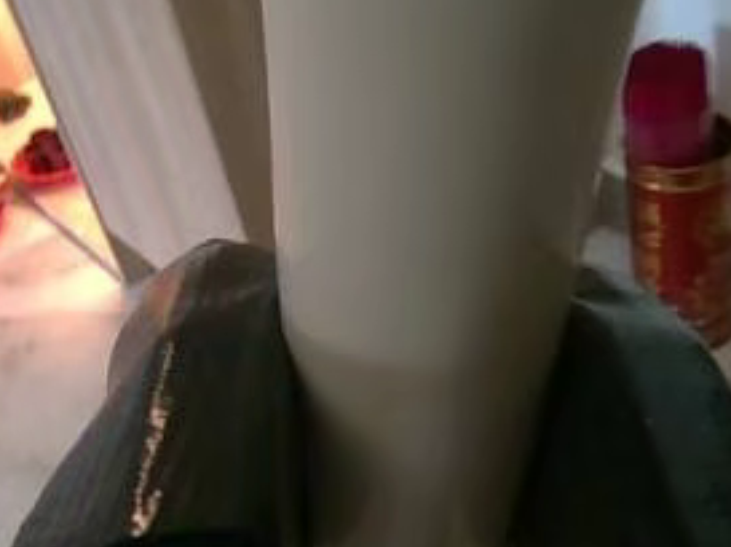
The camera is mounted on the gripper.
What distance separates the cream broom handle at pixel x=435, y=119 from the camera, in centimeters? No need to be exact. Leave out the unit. 6
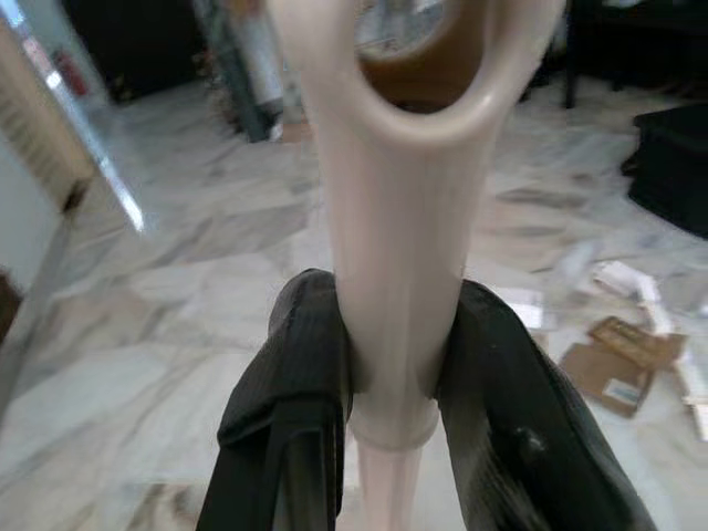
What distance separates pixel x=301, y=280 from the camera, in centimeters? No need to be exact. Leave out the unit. 9
